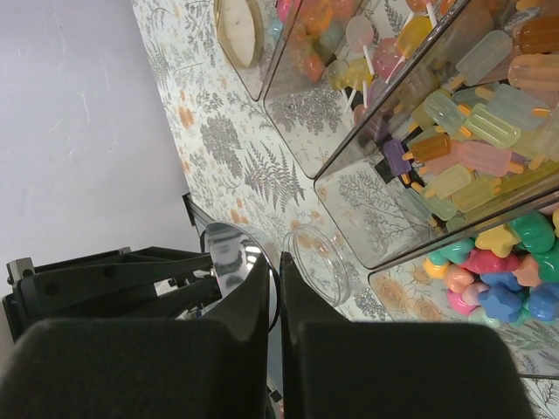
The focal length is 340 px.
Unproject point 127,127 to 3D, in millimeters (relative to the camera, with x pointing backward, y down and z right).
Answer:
(-757, -190, -337)

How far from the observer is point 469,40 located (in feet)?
0.566

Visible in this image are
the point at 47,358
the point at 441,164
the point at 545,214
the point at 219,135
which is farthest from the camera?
the point at 219,135

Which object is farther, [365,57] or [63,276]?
[365,57]

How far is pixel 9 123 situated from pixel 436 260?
765 mm

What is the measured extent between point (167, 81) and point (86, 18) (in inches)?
7.75

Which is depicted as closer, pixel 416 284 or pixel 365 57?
pixel 365 57

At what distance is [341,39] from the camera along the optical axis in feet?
0.833

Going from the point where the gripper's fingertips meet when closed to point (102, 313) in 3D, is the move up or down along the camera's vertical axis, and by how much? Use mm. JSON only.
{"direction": "down", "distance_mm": 47}

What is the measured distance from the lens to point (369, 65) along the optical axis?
0.235m

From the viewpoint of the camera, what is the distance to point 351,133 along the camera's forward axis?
206 mm

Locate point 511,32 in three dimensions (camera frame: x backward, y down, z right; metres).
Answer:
(-0.162, -0.086, 0.110)

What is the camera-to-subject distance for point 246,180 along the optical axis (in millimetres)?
521

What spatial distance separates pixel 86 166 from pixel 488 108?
77.0 cm

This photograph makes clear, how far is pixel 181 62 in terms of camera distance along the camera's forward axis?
21.78 inches

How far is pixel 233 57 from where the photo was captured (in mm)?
405

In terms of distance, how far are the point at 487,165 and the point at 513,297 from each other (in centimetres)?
8.0

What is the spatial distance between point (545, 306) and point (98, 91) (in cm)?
79.4

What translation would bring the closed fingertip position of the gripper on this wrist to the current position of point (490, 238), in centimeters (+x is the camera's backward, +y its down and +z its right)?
(-3.9, -0.5, 11.8)

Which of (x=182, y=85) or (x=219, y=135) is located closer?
(x=219, y=135)

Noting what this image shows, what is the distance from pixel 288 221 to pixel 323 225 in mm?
78

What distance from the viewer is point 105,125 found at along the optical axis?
73.1 cm

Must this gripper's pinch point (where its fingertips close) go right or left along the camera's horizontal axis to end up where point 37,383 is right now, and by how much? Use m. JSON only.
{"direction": "left", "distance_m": 0.020}

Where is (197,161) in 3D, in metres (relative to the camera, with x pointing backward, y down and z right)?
(-0.692, -0.106, -0.165)

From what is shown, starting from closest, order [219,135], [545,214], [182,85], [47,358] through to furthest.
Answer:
[47,358]
[545,214]
[219,135]
[182,85]

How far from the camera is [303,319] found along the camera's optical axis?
76 mm

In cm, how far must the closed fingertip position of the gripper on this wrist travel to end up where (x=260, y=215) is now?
38.1
